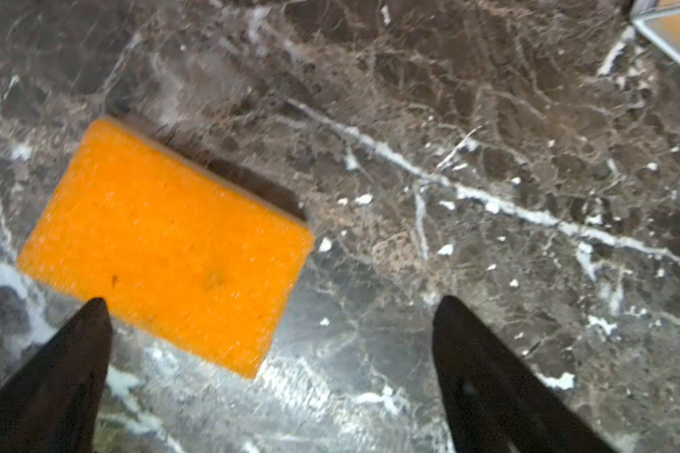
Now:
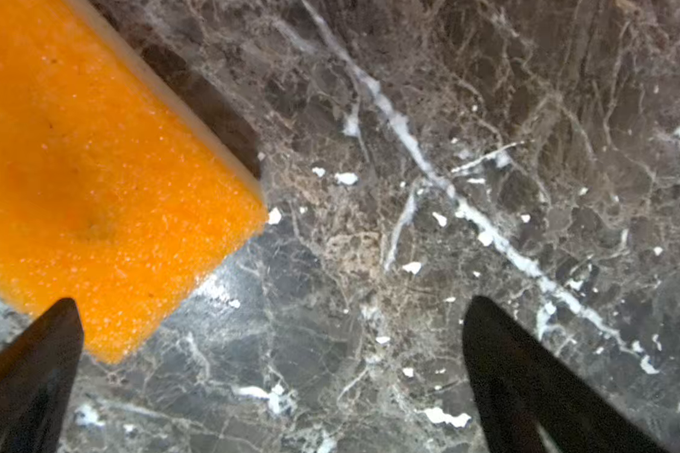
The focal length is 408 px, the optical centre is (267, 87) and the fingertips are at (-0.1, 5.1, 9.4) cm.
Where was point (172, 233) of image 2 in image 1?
[260, 268]
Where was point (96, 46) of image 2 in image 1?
[183, 169]
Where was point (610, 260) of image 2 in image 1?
[613, 188]
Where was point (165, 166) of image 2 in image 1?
[240, 225]
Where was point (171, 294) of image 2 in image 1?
[273, 312]
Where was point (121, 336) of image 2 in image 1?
[251, 354]
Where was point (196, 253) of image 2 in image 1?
[278, 277]
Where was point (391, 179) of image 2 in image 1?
[396, 188]
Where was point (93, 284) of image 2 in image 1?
[223, 318]
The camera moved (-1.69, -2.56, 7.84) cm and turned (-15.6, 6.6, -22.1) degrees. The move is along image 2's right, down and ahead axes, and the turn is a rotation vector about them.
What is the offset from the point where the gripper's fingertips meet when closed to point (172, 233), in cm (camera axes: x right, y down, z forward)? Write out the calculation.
Match in image 1: (260, 268)
Lens distortion: small
With the camera's turn undone = (260, 268) rotated by (15.6, -6.6, 22.1) degrees = (172, 128)
Parallax in y = 128 - 233 = -105 px
Pixels from centre = 128 - 87 = 41 px
Depth = (focal length * move down - pixels from centre * move ahead) / parallax = (408 * (-2.56) - 41 * 7.84) / (-105) = (-1044.48 - 321.44) / (-105) = -1365.92 / (-105) = 13.0 cm
Right of the camera: about -3.0 cm
Down from the camera: about 4.4 cm
Offset = (right, down, depth) - fingertips = (-3.0, 4.4, 13.0) - (-0.1, 5.1, 9.4) = (-2.9, -0.7, 3.6) cm
Between the fingers? no
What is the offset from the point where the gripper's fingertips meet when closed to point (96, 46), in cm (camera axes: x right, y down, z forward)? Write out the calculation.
Match in image 1: (183, 169)
Lens distortion: small
With the camera's turn undone = (183, 169) rotated by (15.6, -6.6, 22.1) degrees = (130, 12)
Parallax in x = 130 - 96 = 34 px
Pixels from centre = 130 - 267 = -137 px
Depth = (focal length * move right - pixels from centre * move ahead) / parallax = (408 * (-1.69) - (-137) * 7.84) / 34 = (-689.52 - (-1074.08)) / 34 = 384.56 / 34 = 11.3 cm
Right of the camera = (x - centre x) * depth / focal length = (96 - 267) * 11.3 / 408 = -4.7 cm
Down from the camera = (y - centre y) * depth / focal length = (46 - 87) * 11.3 / 408 = -1.1 cm
Offset = (right, down, depth) - fingertips = (-4.7, -1.1, 11.3) - (-0.1, 5.1, 9.4) = (-4.6, -6.2, 1.9) cm
Between the fingers? no
